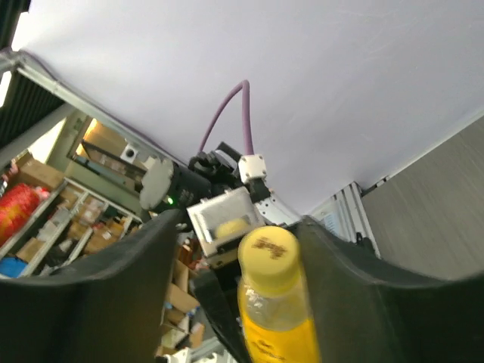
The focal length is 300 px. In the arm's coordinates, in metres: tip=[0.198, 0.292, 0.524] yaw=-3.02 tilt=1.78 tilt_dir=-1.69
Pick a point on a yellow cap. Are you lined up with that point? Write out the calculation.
Yellow cap: at (269, 249)
Spot straight below the gripper: (265, 236)
Error right in the picture ≈ -0.001 m
Error up in the picture ≈ -0.007 m
Picture right, in the arm's axes = (cos(yaw), sin(yaw)) = (cos(-3.02), sin(-3.02)) = (-0.993, -0.121)
Picture up, in the arm's axes = (-sin(yaw), cos(yaw)) = (0.121, -0.993)
Move = error right · picture right + error up · picture up = -0.001 · (-0.993, -0.121) + (-0.007) · (0.121, -0.993) = (0.000, 0.007) m
Goal = tip + move = (0.198, 0.292) + (0.000, 0.007) = (0.198, 0.299) m
Length of the move = √(0.000² + 0.007²) = 0.007 m
Lined up (within 0.02 m)? 0.007 < 0.02, so yes
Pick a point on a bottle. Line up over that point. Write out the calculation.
Bottle: at (277, 324)
Spot straight below the gripper: (265, 236)
Error right in the picture ≈ -0.030 m (measured parallel to the ground, though from here the point appears right of the landing spot)
Error up in the picture ≈ -0.021 m
Picture right, in the arm's axes = (cos(yaw), sin(yaw)) = (cos(-3.02), sin(-3.02)) = (-0.993, -0.121)
Picture up, in the arm's axes = (-sin(yaw), cos(yaw)) = (0.121, -0.993)
Move = error right · picture right + error up · picture up = -0.030 · (-0.993, -0.121) + (-0.021) · (0.121, -0.993) = (0.027, 0.024) m
Goal = tip + move = (0.198, 0.292) + (0.027, 0.024) = (0.225, 0.316) m
Length of the move = √(0.027² + 0.024²) = 0.036 m
Lined up before moving (within 0.02 m)? 0.036 ≥ 0.02, so no
